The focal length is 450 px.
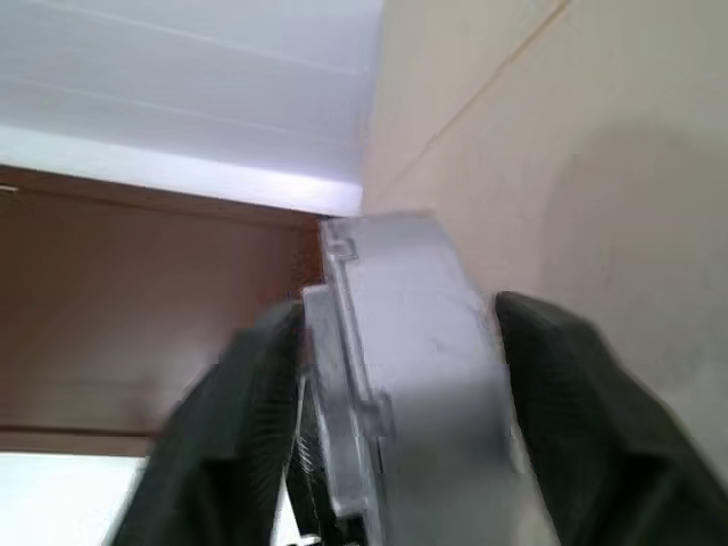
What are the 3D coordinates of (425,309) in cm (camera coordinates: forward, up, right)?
(8.8, -0.8, 1.3)

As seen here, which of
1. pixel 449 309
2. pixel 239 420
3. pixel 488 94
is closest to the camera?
pixel 239 420

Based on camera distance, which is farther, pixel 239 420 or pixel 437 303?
pixel 437 303

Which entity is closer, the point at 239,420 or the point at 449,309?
the point at 239,420

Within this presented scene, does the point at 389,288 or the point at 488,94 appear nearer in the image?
the point at 389,288

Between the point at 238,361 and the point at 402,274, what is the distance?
0.04 meters

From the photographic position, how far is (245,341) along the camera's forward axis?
0.08m

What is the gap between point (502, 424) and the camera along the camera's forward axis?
0.08 metres

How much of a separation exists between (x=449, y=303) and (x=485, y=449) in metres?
0.03

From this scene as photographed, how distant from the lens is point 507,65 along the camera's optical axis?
0.27 metres

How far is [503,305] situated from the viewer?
9.1 cm

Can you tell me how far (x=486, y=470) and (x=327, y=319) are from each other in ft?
0.14

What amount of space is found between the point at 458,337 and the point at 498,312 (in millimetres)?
14

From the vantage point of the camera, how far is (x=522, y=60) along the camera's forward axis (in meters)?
0.25

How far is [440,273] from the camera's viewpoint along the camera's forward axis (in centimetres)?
9.5

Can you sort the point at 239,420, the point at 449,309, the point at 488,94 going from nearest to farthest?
the point at 239,420, the point at 449,309, the point at 488,94

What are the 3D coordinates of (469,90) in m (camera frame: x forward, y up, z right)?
(0.326, 0.132, 0.080)

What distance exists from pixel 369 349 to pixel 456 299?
0.02 meters

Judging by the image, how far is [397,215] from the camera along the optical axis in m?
0.11

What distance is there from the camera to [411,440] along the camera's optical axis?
0.251 feet

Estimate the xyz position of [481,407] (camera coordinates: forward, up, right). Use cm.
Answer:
(7.9, -2.4, 2.2)

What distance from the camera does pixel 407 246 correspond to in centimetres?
10.0
